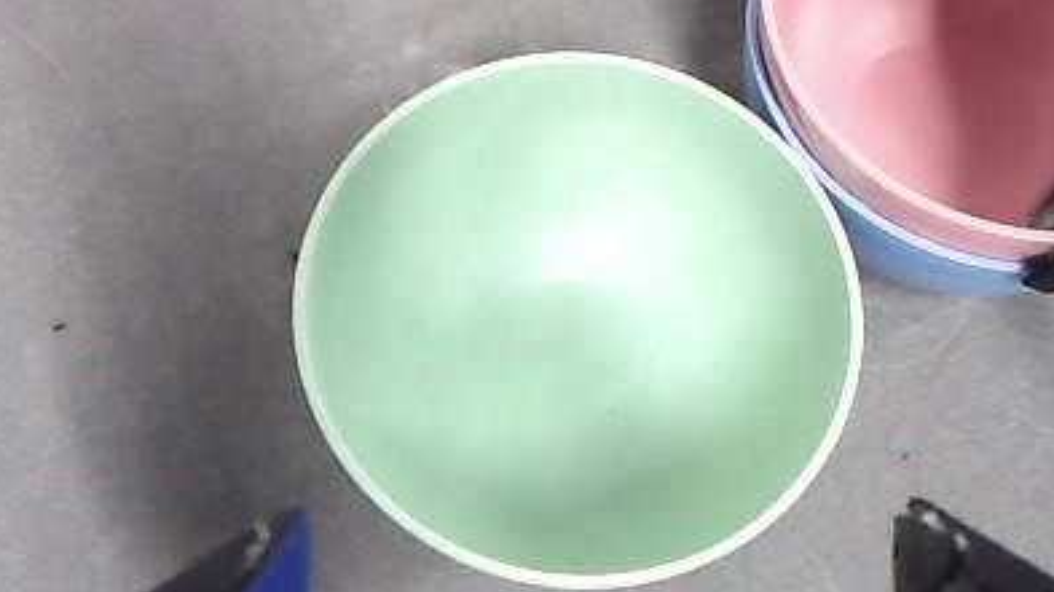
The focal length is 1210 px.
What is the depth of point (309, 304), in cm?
32.0
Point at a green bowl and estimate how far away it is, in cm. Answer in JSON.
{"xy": [580, 336], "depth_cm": 39.2}
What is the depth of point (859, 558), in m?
0.381
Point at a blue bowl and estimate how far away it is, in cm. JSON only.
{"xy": [910, 258], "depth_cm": 35.2}
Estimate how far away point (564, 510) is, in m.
0.348
